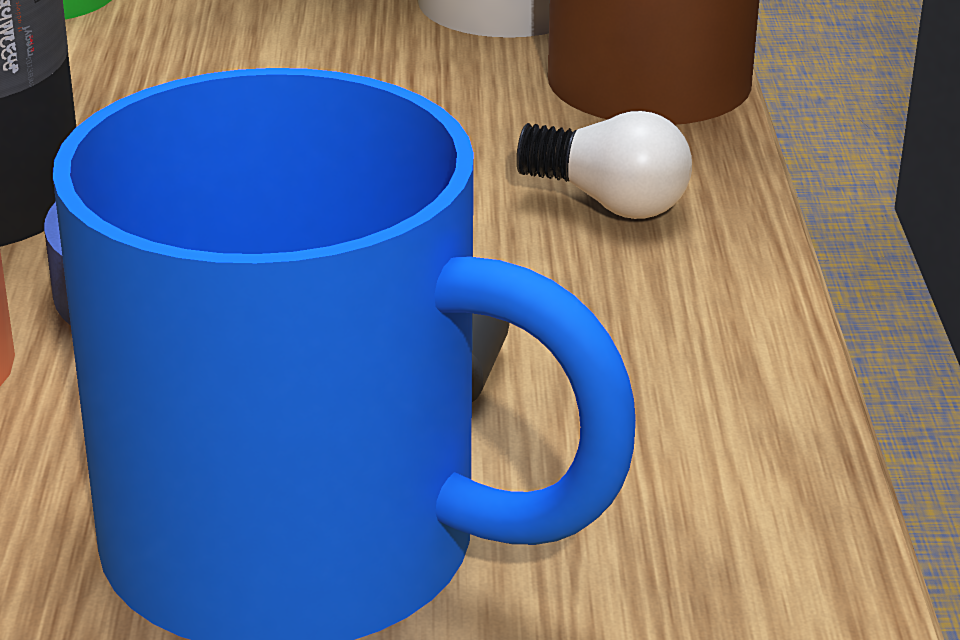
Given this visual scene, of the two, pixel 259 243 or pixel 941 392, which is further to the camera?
pixel 941 392

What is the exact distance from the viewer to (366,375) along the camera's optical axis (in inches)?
13.54

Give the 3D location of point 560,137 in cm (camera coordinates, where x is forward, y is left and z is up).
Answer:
(50.9, -2.1, 4.7)

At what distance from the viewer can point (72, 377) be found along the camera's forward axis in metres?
0.448

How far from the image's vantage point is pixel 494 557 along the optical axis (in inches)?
15.54

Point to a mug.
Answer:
(303, 366)

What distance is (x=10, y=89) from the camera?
1.571 ft

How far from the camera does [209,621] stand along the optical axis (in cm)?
36.9

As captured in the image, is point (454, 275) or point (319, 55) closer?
point (454, 275)

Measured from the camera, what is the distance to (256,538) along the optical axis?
1.169 ft

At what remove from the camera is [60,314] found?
46.9cm

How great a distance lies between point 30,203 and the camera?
1.630ft

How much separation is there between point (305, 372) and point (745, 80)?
26.3 centimetres

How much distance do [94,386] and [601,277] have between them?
165 mm

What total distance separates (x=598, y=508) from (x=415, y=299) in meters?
0.051

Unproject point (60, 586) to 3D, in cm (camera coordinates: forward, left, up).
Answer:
(38.6, 8.2, -5.2)

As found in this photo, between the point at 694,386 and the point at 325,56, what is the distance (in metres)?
0.199

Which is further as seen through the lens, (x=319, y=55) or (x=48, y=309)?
(x=319, y=55)
